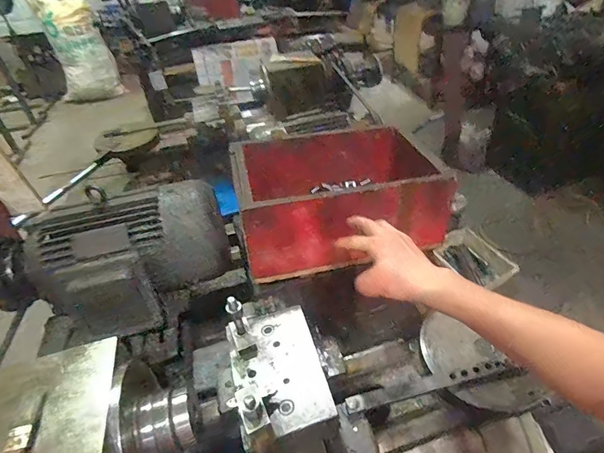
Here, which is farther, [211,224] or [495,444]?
[211,224]

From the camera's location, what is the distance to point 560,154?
2.637 feet

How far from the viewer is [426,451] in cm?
56.4

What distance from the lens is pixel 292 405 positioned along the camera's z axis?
488 mm

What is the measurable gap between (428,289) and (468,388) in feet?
0.68

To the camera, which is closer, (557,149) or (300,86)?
(557,149)

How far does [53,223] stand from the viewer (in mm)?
701

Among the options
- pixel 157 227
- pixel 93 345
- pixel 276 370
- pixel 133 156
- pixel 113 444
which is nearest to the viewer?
pixel 113 444

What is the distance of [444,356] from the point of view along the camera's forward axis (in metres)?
0.56

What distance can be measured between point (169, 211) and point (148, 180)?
31.30 inches

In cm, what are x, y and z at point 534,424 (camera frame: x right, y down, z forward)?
(35.9, 30.6, 57.4)

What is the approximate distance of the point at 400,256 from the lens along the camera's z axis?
452 millimetres

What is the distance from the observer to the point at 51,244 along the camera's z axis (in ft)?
2.23

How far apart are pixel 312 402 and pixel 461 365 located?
22.4cm

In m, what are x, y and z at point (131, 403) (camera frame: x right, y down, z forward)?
(-0.183, 0.193, 0.446)

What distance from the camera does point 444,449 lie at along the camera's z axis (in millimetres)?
565

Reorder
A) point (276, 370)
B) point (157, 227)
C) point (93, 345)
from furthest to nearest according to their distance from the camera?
point (157, 227) → point (276, 370) → point (93, 345)

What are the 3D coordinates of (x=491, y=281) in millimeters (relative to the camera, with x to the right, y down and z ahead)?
(435, 126, 862)

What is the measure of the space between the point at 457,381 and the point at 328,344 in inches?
7.80

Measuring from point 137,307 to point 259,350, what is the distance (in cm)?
23.7

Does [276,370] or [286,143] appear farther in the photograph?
[286,143]

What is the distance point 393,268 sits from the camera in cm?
44.7

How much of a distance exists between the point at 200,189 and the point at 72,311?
285mm
